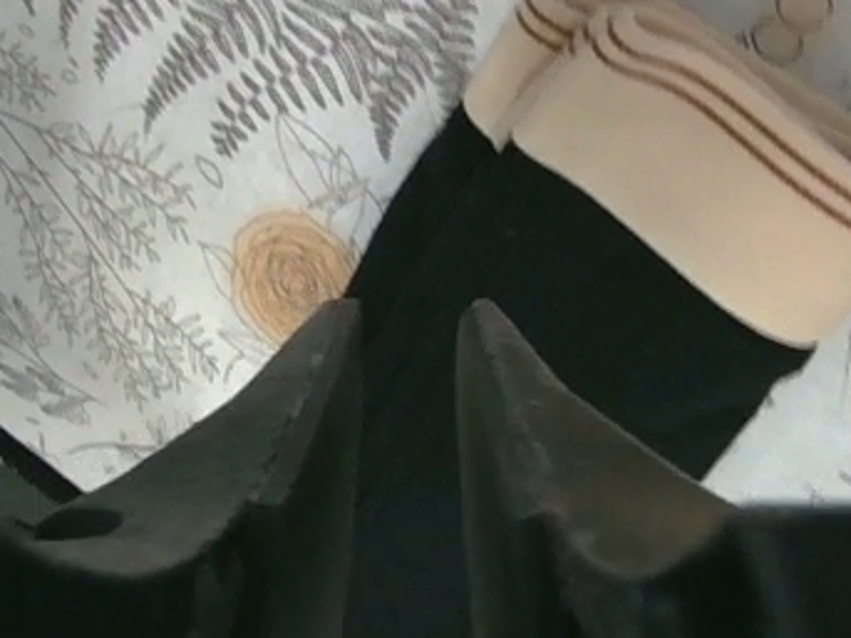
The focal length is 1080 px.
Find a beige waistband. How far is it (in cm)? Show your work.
Pixel: (755, 184)
Edges: (656, 249), (790, 80)
Size in the image = √((790 - 656)² + (249 - 80)²) = 216 px
Physical size ≈ 3.6 cm
Depth = focal length × physical size / size in the image = 1080 × 3.6 / 216 = 18.0 cm
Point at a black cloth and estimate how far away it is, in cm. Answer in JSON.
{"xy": [653, 356], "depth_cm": 20.0}
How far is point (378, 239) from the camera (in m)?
0.231
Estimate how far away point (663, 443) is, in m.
0.209
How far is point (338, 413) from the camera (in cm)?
10.8
